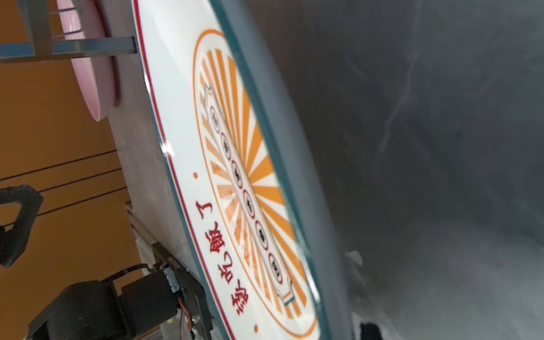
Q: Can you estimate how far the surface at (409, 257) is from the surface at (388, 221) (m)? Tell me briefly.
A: Close to 0.016 m.
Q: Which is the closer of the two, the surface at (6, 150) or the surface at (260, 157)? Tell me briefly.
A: Going with the surface at (260, 157).
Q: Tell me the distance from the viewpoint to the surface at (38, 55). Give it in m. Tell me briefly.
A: Close to 0.339 m.
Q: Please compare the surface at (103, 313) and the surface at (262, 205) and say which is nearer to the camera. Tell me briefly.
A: The surface at (262, 205), by the look of it.
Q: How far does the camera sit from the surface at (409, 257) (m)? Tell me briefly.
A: Close to 0.142 m.
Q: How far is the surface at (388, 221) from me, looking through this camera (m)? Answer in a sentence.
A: It's about 0.147 m away.
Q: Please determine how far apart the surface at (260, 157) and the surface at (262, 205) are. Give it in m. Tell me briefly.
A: Roughly 0.024 m in a straight line.
